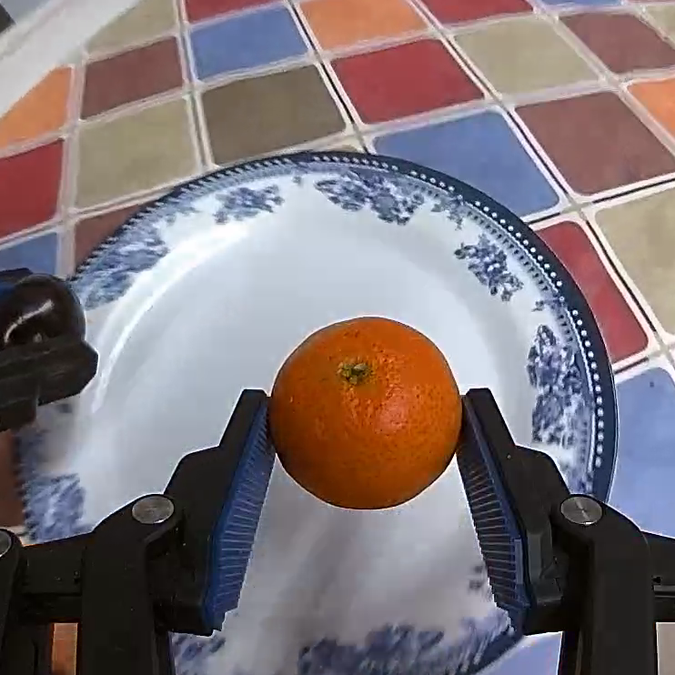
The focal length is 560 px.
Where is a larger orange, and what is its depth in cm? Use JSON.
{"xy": [364, 400], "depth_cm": 9.8}
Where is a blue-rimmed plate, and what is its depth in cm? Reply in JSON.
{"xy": [364, 610], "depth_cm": 14.6}
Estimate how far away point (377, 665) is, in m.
0.131
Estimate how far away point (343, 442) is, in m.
0.097
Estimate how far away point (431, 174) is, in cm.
23.2
